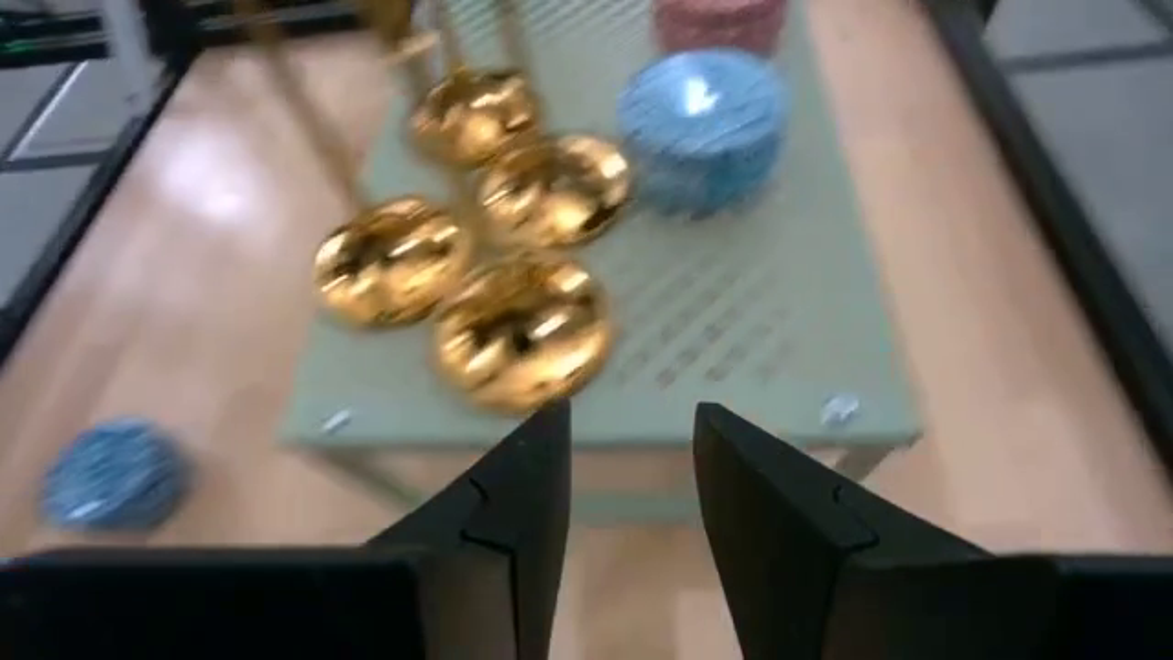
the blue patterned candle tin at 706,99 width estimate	0.06 metres.
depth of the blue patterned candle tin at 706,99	0.22 metres.
